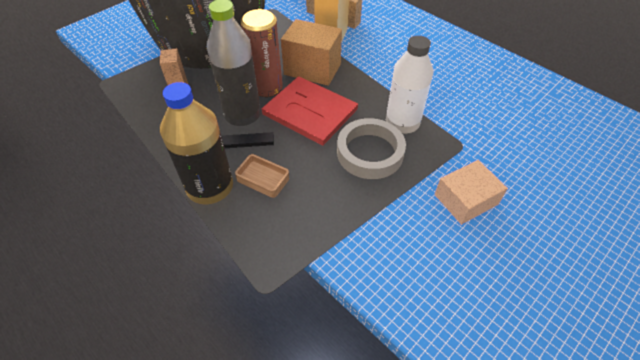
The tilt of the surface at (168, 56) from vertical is 89°.
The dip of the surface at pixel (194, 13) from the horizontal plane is 83°.
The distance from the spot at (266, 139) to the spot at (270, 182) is 7.9 cm.
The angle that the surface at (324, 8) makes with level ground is 90°.
